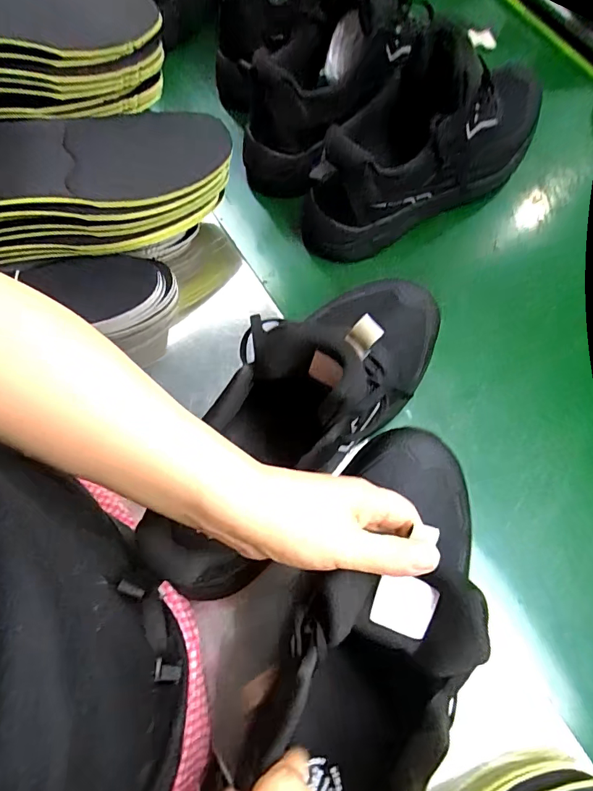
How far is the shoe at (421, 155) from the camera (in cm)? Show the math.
Edge pixels: (512, 64), (328, 261)
Real size parallel to the image plane ≈ 27.5 cm
Size in pixels = √((512 − 328)² + (261 − 64)²) = 270 px
Focal length ≈ 450 px
Distance from the camera = focal length × real size / size in pixels = 450 × 27.5 / 270 = 45.8 cm
